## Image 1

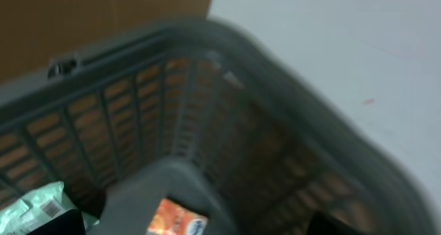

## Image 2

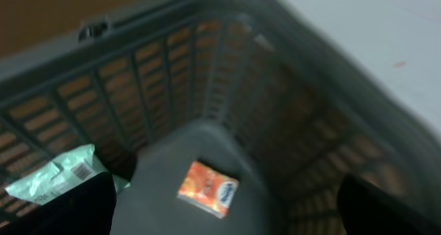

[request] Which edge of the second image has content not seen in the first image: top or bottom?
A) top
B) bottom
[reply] B
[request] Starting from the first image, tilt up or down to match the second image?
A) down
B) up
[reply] A
